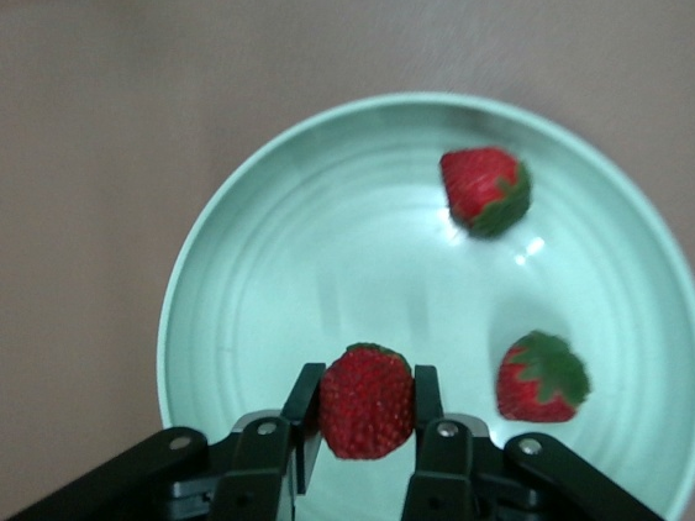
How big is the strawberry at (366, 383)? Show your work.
Actual size: about 3.4 cm
Edges: (366, 343), (366, 458)
Apparent size = 458 - 343 = 115 px
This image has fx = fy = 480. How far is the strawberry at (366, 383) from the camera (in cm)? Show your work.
Depth = focal length * actual size / apparent size = 480 * 3.4 / 115 = 14.2 cm
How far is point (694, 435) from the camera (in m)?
0.16
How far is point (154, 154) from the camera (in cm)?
21.7
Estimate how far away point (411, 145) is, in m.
0.19
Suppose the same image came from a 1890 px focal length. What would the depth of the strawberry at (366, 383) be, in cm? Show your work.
Depth = focal length * actual size / apparent size = 1890 * 3.4 / 115 = 55.9 cm
